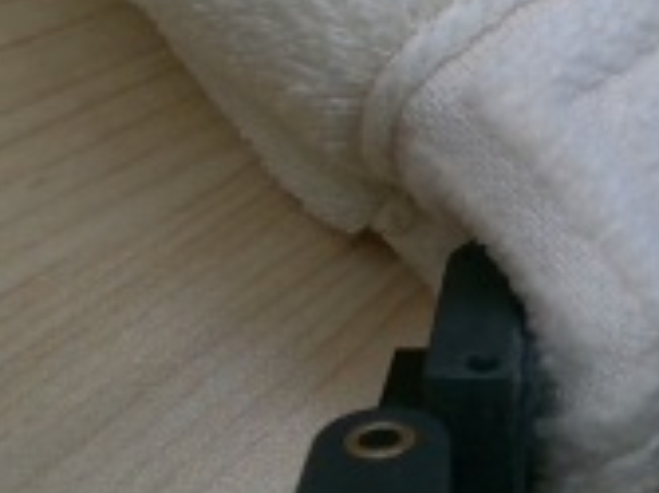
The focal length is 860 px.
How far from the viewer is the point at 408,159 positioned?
86mm

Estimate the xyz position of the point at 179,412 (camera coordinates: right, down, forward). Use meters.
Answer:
(-0.018, 0.021, 0.112)

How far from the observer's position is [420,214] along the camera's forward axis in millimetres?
99

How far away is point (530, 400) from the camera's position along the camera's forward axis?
0.081m

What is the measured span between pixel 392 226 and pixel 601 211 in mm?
36

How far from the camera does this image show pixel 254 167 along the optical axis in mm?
130

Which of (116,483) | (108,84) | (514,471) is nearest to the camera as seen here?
(514,471)

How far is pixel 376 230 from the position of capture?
123mm

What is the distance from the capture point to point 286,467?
11.0 cm

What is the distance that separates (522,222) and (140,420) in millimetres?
56

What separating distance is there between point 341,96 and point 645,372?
0.041 m

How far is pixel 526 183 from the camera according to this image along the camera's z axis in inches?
3.22

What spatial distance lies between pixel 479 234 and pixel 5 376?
0.062m

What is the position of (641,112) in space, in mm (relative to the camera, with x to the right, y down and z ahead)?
(33, -15, 88)

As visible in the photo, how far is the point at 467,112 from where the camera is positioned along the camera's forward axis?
3.21 inches

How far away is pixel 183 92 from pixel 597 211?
0.074 meters

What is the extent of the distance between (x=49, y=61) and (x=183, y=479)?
6.5 centimetres

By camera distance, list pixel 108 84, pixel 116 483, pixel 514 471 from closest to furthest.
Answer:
pixel 514 471, pixel 116 483, pixel 108 84

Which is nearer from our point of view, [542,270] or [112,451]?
[542,270]

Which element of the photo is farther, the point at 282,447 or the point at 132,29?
the point at 132,29

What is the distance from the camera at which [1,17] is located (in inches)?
5.48

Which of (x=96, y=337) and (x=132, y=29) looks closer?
(x=96, y=337)

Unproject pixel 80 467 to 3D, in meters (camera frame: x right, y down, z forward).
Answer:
(-0.028, 0.026, 0.109)
